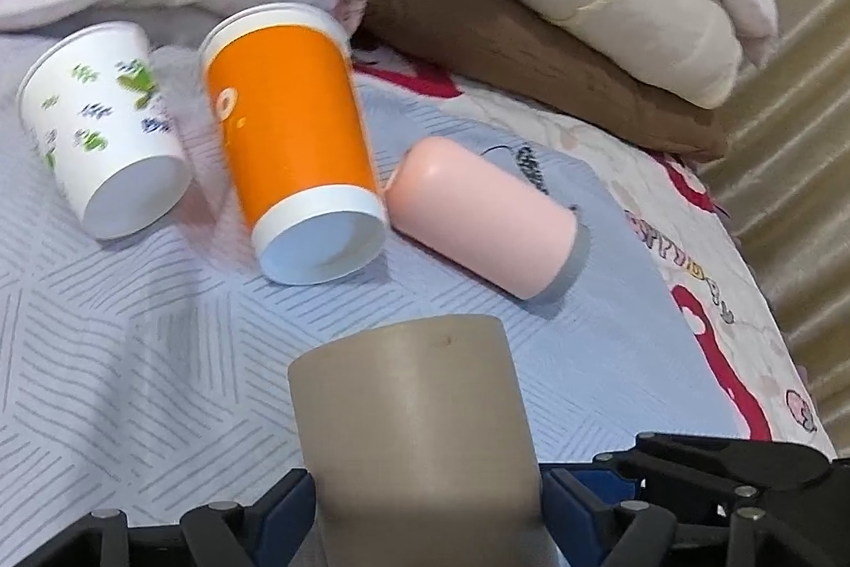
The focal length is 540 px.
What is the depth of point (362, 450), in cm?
13.8
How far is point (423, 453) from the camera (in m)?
0.134
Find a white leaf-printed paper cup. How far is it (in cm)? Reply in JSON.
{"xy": [91, 105], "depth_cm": 16.9}
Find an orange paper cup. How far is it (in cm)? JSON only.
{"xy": [275, 66], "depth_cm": 22.5}
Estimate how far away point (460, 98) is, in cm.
47.4
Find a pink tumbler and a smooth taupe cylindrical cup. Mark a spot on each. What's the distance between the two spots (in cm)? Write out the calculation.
Pink tumbler: at (447, 199), depth ≈ 27.8 cm
Smooth taupe cylindrical cup: at (411, 414), depth ≈ 13.6 cm
Offset in the image plane ≈ 9.8 cm
Depth offset = 27.8 − 13.6 = 14.2 cm
Distance = √(offset in the image plane² + depth offset²) = √(9.8² + 14.2²) = 17.3 cm
